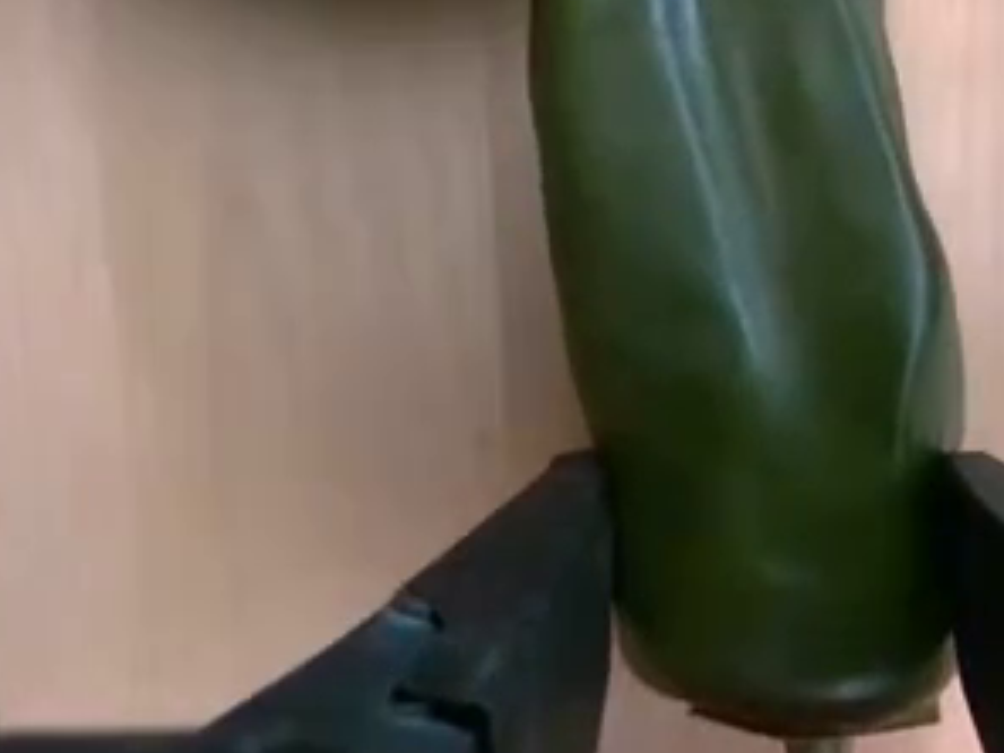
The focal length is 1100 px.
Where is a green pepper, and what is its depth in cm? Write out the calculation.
Position in the image: (751, 279)
Edges: (566, 343), (946, 294)
Apparent size = √((946 - 566)² + (343 - 294)²) = 383 px
Actual size ≈ 3.4 cm
Distance from the camera = focal length · actual size / apparent size = 1100 · 3.4 / 383 = 9.8 cm
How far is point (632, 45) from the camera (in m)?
0.09
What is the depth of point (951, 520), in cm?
9.7
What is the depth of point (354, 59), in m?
0.13
